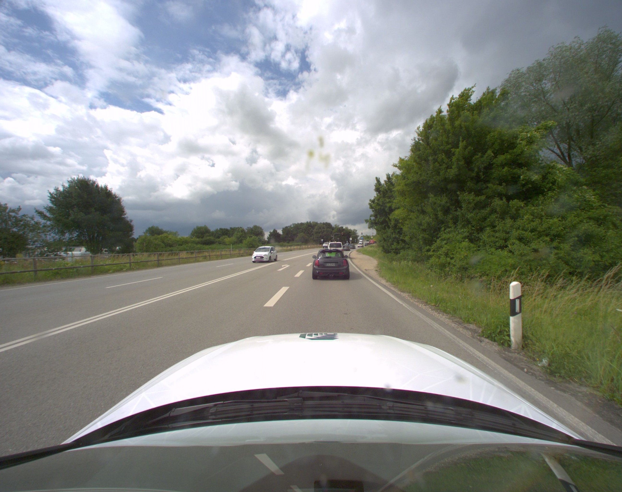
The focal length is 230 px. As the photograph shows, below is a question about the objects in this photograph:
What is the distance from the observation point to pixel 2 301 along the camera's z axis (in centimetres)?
703

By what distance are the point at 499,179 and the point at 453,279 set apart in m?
4.93

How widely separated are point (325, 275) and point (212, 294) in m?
4.61

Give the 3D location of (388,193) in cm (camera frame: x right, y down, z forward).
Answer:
(760, -524, 2424)

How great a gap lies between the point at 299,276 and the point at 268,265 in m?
7.76

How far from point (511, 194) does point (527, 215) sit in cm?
284

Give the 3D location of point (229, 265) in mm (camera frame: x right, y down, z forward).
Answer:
(-7310, 1729, 19889)

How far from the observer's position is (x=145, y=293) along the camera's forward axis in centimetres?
790

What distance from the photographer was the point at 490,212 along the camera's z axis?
396 inches

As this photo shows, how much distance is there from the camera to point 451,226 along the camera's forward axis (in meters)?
10.8

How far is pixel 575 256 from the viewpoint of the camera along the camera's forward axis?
24.8 ft

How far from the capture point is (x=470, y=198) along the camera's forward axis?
10.2 m

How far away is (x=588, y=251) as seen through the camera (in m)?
7.50

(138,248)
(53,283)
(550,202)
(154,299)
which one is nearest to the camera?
(154,299)

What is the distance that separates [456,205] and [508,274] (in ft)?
20.6

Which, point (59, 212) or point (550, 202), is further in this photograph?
point (59, 212)

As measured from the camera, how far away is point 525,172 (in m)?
9.43

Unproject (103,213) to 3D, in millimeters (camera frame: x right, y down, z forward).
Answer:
(-33961, -4961, 37273)

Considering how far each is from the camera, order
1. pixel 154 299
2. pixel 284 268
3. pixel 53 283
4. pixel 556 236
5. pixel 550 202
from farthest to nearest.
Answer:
1. pixel 284 268
2. pixel 53 283
3. pixel 550 202
4. pixel 556 236
5. pixel 154 299

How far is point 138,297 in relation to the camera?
24.1 ft

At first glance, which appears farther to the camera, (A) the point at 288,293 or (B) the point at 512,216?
(B) the point at 512,216

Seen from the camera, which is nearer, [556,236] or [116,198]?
[556,236]

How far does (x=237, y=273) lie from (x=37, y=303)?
25.2 feet
